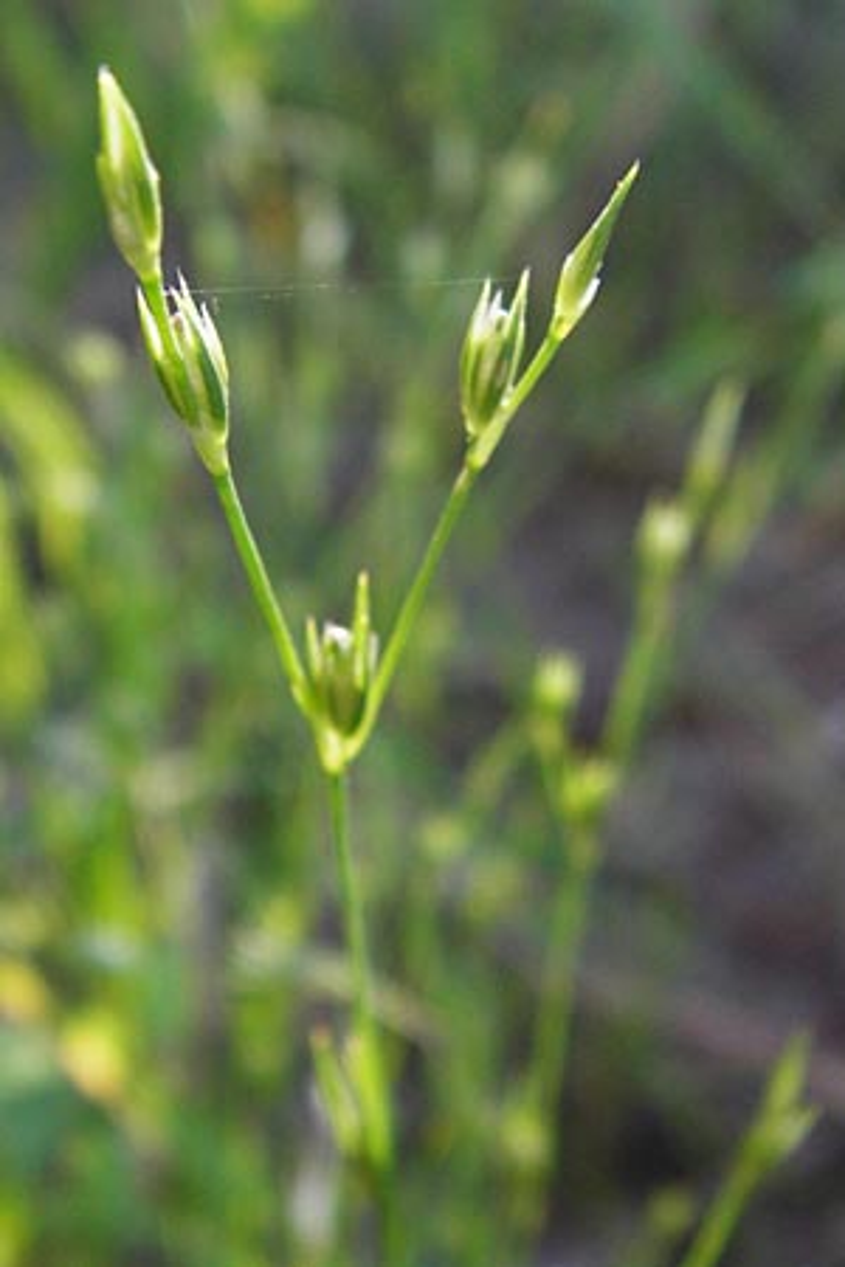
Q: What's the as-the-crow-flies distance from the juncus rush plant at 336,654 to the thin stalk at 367,1015?
A: Looks like 15 mm.
